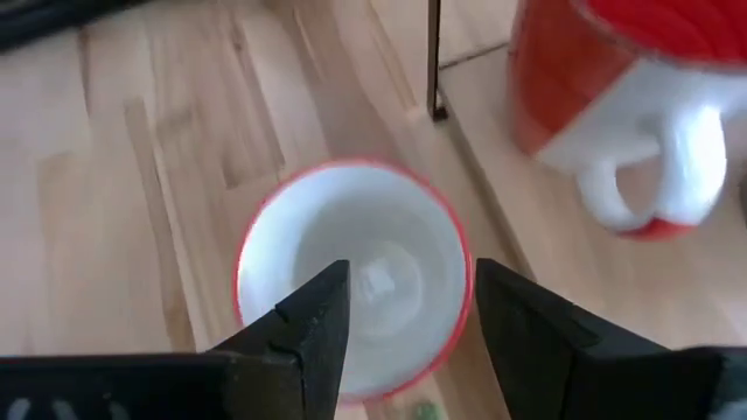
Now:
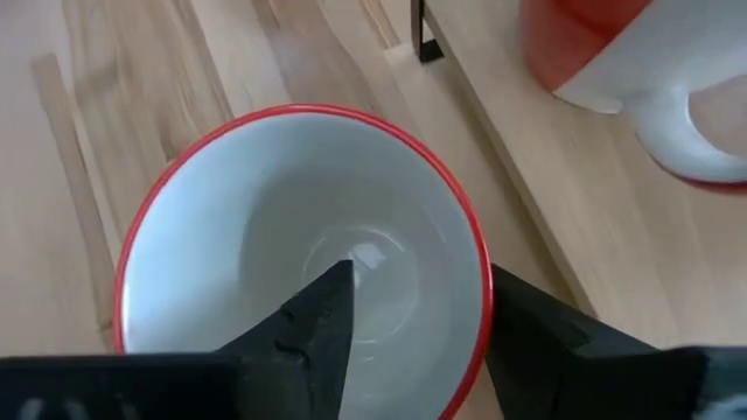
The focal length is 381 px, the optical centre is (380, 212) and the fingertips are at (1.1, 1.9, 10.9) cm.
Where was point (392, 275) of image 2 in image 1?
[404, 282]
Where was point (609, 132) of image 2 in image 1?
[572, 189]
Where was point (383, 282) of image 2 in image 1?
[398, 288]
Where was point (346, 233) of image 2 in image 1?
[372, 251]
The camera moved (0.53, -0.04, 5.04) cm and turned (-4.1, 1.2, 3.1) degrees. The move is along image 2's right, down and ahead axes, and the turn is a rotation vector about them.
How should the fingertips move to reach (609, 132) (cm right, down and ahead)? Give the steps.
Same point in image 1: (572, 189)
Lens distortion: small
With the camera's turn undone = (572, 189) rotated by (4.1, -1.2, -3.1) degrees = (561, 152)
Shift in x = 561 - 609 = -48 px
Pixels from centre = 561 - 380 = 181 px
Depth = (focal length × move right - pixels from centre × move ahead) / shift = (381 × 0.53 - 181 × 5.04) / (-48) = (201.93 - 912.24) / (-48) = -710.31 / (-48) = 14.8 cm
Right of the camera = (x - centre x) × depth / focal length = (609 - 380) × 14.8 / 381 = 8.9 cm
Down from the camera = (y - centre y) × depth / focal length = (132 - 212) × 14.8 / 381 = -3.1 cm
Offset = (right, down, depth) - fingertips = (8.9, -3.1, 14.8) - (1.1, 1.9, 10.9) = (7.8, -5.0, 3.9) cm
Is that point where the fingertips would close? no
